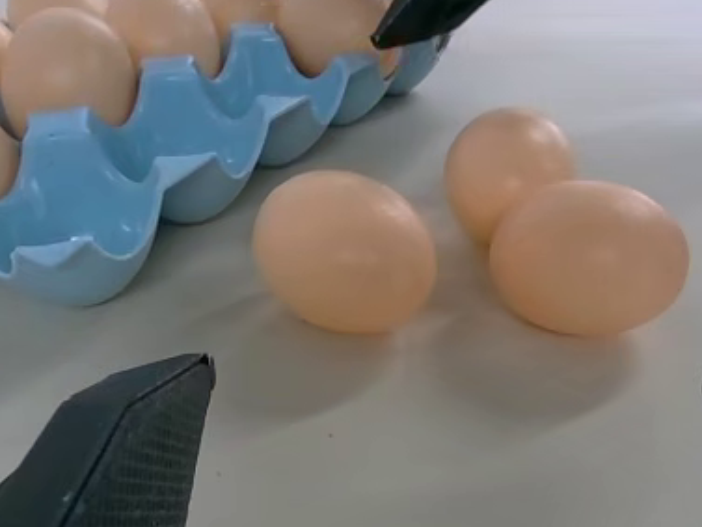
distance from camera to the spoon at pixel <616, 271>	not in view
Distance (pixel <408, 153>, pixel <51, 90>)	12.3 cm
distance between pixel <397, 203> and pixel <522, 403>	5.8 cm
loose eggs in frame	Y
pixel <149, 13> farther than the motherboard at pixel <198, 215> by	no motherboard visible
